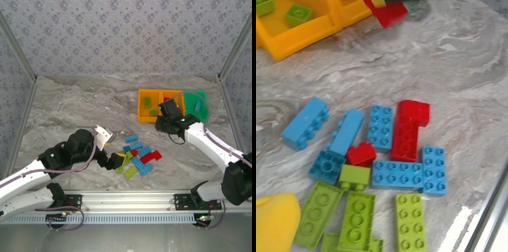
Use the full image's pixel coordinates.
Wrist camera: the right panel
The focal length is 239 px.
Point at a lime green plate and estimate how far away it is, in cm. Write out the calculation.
Position in the image: (412, 221)
Opposite edges: (396, 224), (425, 223)
Size in pixels = √((425 - 396)² + (224 - 223)²) = 29 px
True size ≈ 3.4 cm
Distance from the camera = focal length × true size / size in pixels = 239 × 3.4 / 29 = 28.0 cm
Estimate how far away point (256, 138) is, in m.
0.286
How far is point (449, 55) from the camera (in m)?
0.465
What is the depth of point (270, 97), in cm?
31.8
